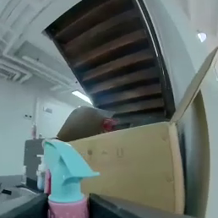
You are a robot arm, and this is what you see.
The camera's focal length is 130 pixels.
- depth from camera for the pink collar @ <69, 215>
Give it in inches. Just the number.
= 2.9
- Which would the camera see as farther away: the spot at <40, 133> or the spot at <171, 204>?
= spot at <40, 133>
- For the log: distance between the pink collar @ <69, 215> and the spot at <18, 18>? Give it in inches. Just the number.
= 91.5
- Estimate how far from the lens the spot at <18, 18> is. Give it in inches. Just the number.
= 56.0
